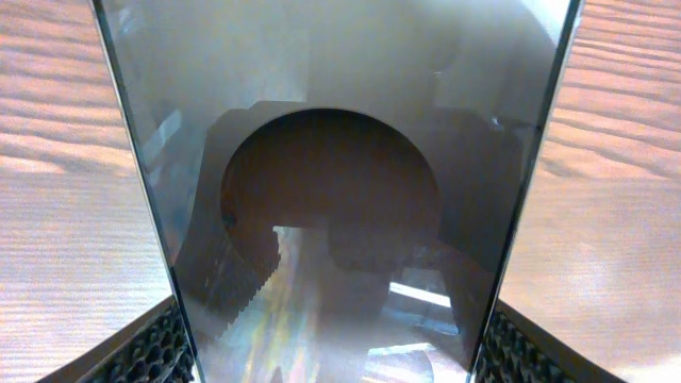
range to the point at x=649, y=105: 247 mm
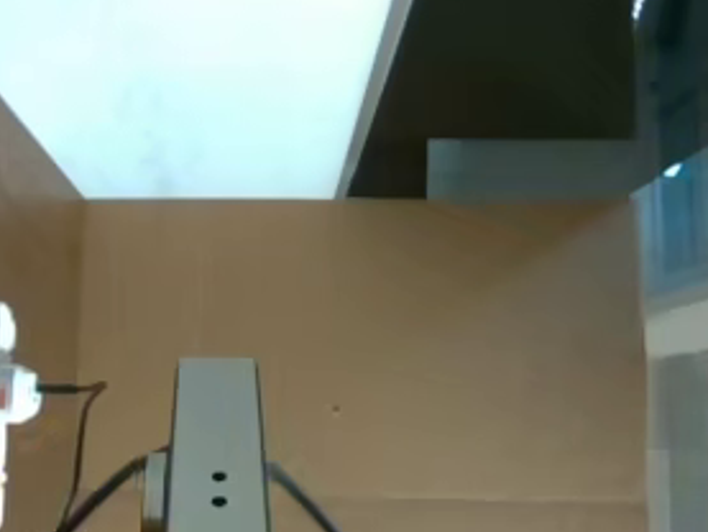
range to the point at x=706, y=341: 3181 mm
